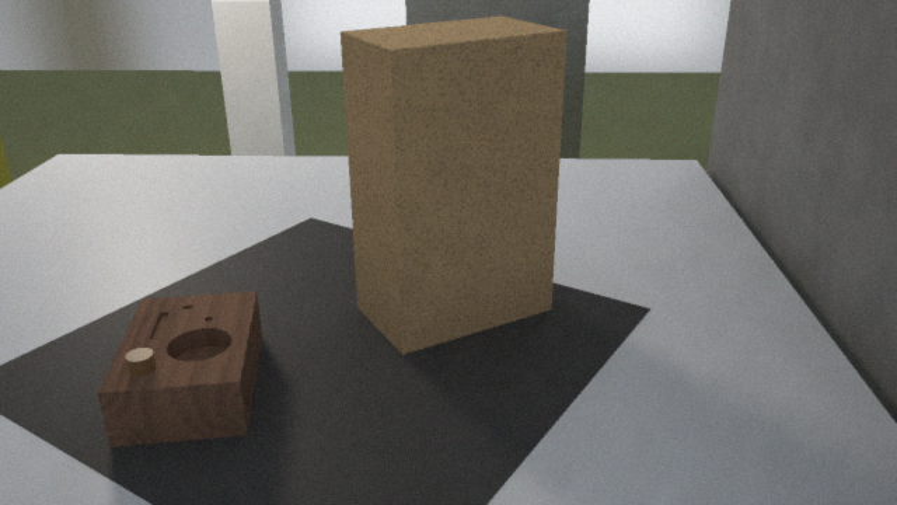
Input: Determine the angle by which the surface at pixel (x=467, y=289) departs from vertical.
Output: 0°.
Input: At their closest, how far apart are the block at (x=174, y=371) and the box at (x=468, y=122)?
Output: 3.4 in.
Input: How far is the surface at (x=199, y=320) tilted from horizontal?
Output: 2°.
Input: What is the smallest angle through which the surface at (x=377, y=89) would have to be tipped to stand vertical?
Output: 0°.
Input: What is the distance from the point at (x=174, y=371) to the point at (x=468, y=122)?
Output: 10.4 in.
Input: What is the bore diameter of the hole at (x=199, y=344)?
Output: 1.7 in.
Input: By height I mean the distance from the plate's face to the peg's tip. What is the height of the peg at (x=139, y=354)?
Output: 0.5 in.
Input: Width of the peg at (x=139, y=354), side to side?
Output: 0.7 in.
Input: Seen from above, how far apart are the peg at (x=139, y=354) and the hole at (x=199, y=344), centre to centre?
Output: 1.7 in.
